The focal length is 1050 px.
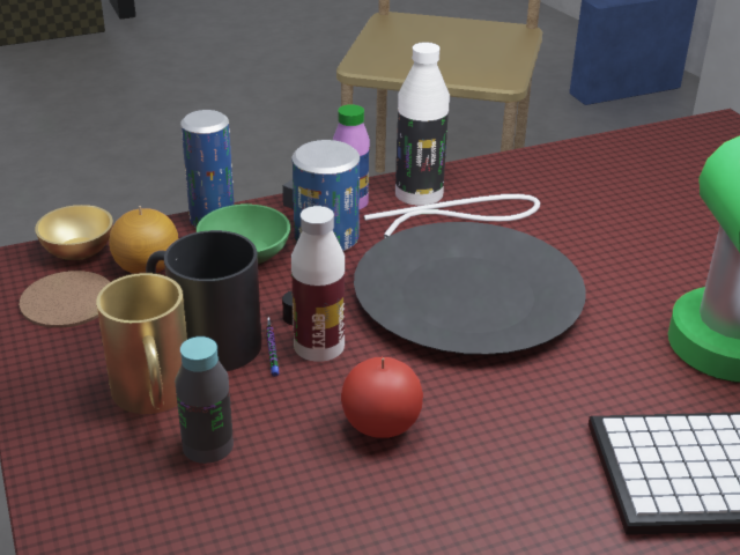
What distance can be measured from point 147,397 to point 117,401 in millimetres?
37

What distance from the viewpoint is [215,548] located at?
0.833 m

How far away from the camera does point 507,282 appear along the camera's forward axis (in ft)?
3.737

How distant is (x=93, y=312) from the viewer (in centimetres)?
108.2

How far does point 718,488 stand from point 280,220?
55.2 cm

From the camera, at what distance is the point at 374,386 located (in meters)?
0.905

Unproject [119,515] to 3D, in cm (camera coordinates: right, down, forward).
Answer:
(-20.6, 19.5, 86.0)

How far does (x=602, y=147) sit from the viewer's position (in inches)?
55.51

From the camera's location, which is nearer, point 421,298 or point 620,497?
point 620,497

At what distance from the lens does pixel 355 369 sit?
0.928m

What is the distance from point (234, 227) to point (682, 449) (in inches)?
21.83

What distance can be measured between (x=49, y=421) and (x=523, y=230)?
580mm

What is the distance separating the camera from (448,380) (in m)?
1.009

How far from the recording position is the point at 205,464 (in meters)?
0.910

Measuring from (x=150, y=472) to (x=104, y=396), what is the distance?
0.115 m

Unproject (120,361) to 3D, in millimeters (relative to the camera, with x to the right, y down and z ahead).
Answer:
(-221, 75, 931)

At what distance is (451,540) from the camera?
0.846 m

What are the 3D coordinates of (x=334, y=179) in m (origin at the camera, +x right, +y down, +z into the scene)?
(-0.038, -0.105, 1.129)

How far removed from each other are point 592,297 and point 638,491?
0.298 metres
